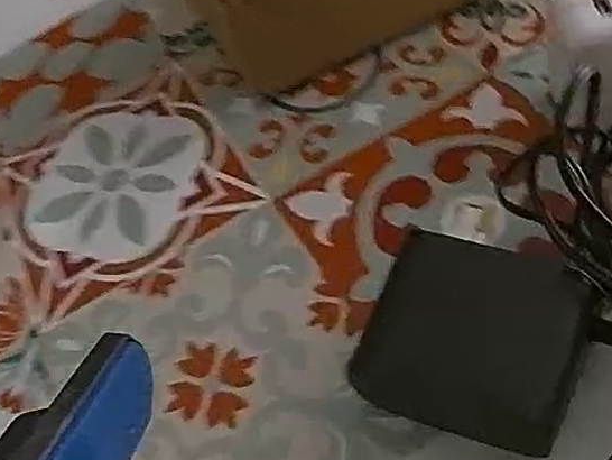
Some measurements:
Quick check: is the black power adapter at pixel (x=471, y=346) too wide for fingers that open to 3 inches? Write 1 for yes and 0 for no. 0
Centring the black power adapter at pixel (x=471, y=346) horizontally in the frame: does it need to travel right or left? left
